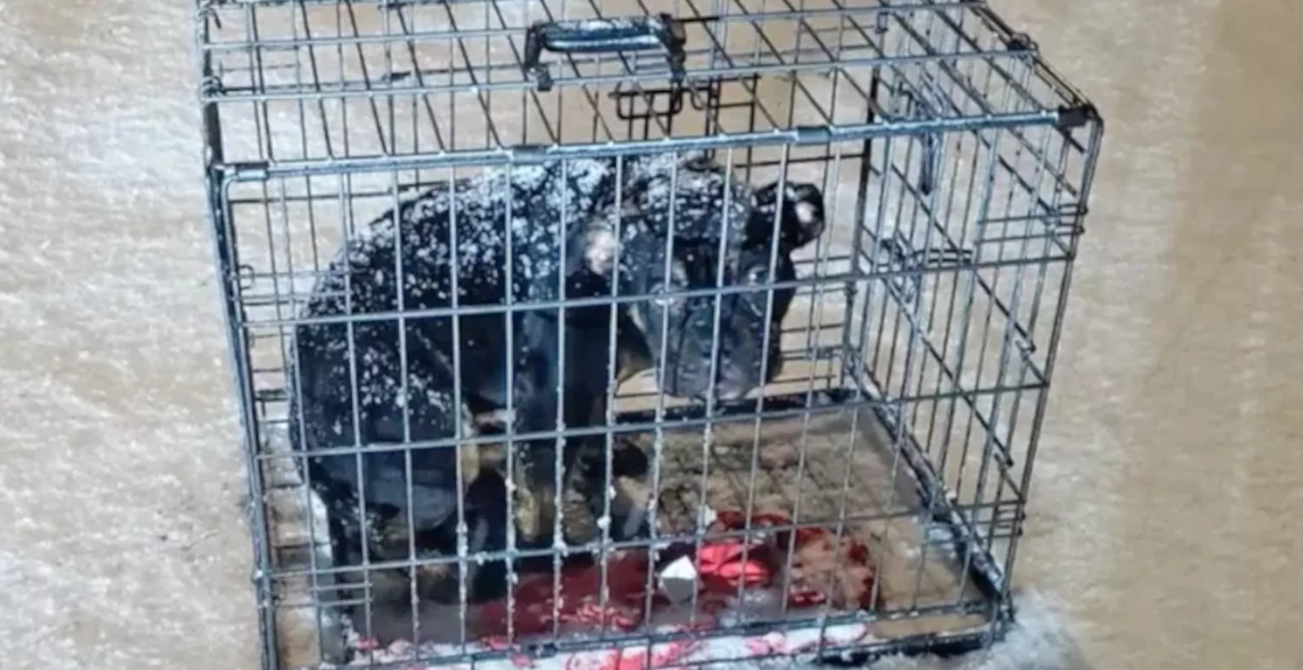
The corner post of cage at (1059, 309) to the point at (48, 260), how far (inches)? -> 58.6
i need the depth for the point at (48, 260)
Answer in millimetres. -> 3411
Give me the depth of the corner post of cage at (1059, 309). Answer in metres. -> 2.540
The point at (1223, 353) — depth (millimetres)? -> 3311
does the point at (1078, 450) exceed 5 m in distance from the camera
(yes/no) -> No.
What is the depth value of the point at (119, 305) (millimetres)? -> 3318
